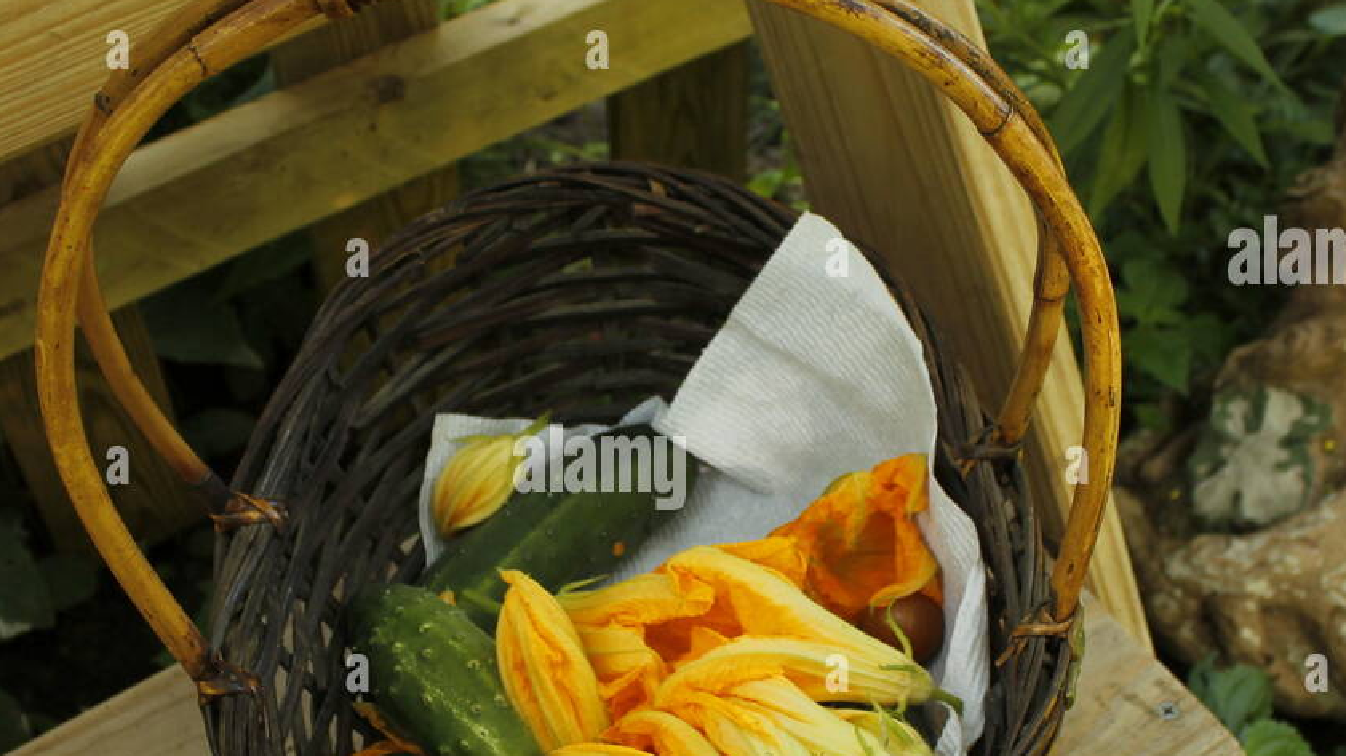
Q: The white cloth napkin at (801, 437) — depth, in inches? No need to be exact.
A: 38 inches
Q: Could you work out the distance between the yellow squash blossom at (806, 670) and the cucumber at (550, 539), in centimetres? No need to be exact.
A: 14 centimetres
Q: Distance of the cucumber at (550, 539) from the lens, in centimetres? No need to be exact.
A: 94 centimetres
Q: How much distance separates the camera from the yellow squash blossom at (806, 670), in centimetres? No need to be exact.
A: 85 centimetres
